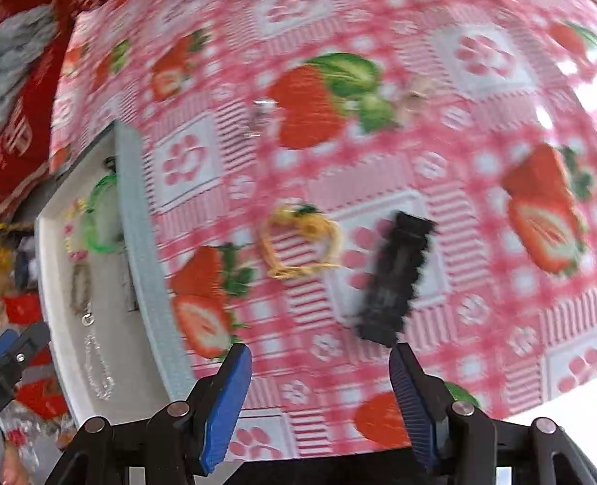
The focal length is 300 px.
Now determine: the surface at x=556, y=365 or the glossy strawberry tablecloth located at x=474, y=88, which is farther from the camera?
the glossy strawberry tablecloth located at x=474, y=88
